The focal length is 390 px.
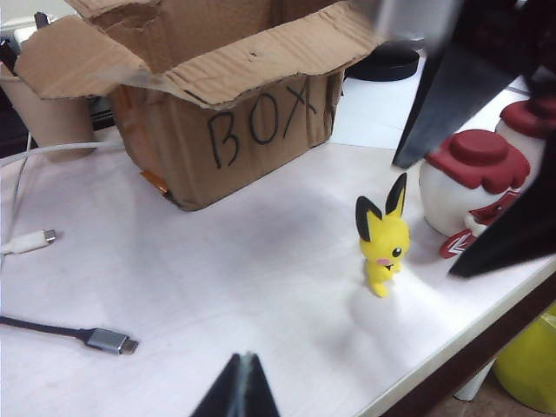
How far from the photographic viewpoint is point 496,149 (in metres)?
0.250

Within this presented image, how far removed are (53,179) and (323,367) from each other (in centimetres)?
31.8

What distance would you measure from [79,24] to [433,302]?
11.59 inches

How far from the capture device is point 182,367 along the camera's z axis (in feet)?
0.732

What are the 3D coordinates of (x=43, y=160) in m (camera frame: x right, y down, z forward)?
(-0.252, -0.052, 0.414)

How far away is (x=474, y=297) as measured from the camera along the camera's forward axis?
25.0cm

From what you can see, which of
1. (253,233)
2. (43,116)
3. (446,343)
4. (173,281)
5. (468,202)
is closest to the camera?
(446,343)

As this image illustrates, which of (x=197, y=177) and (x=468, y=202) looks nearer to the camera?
(x=468, y=202)

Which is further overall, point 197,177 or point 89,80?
point 197,177

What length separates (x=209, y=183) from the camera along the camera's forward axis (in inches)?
12.89

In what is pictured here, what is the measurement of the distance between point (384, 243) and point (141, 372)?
0.514 feet

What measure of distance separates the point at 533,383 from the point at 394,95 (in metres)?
0.632

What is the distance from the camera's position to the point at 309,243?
0.971ft

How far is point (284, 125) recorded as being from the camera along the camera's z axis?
359mm

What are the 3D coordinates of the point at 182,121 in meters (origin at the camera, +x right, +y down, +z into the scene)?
(-0.073, -0.063, 0.283)

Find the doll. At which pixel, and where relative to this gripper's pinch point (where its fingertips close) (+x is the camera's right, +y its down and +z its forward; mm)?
[383, 236], offset (67, -22, 137)

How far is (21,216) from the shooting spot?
33.9 centimetres

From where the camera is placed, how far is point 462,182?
0.249 metres
